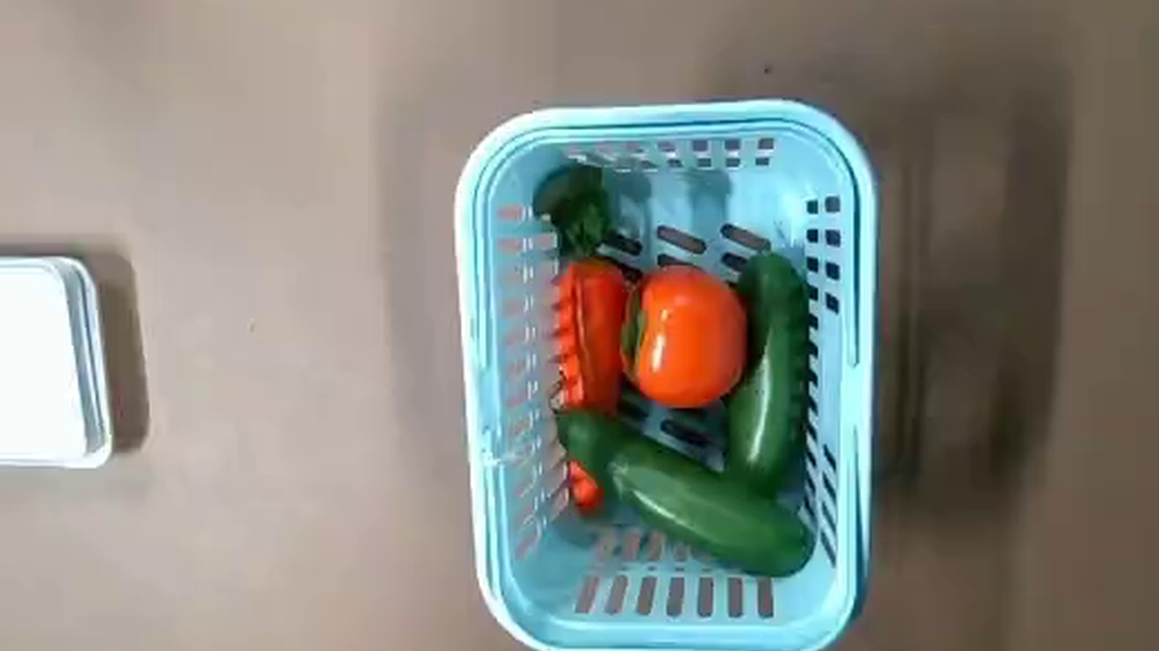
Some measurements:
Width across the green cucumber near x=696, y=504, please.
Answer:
0.044m.
